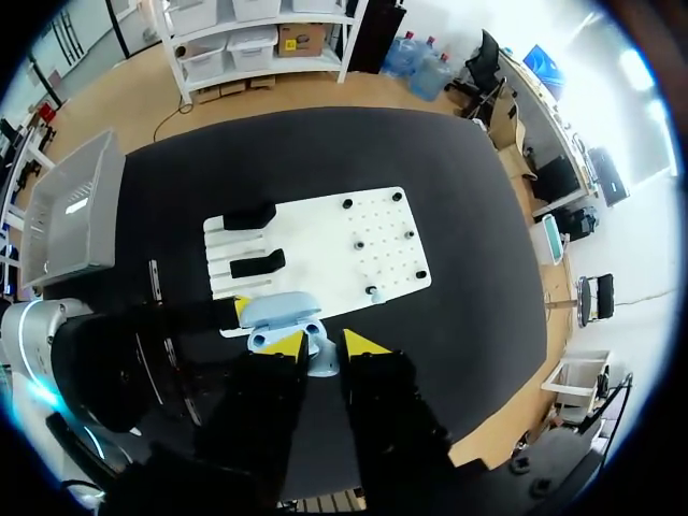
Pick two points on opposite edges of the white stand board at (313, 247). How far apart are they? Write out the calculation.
Real size ~ 15.6 cm
Edges: (304, 200), (327, 316)
Size in the image = sqrt((327 - 304)**2 + (316 - 200)**2) = 118 px
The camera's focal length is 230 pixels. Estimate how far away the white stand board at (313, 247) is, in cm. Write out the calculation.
Distance from the camera = focal length * real size / size in the image = 230 * 15.6 / 118 = 30.4 cm
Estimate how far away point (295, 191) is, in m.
0.31
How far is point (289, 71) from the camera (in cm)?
117.7
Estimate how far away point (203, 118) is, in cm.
113.8
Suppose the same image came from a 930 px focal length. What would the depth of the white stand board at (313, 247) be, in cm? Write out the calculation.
Distance from the camera = focal length * real size / size in the image = 930 * 15.6 / 118 = 122.9 cm
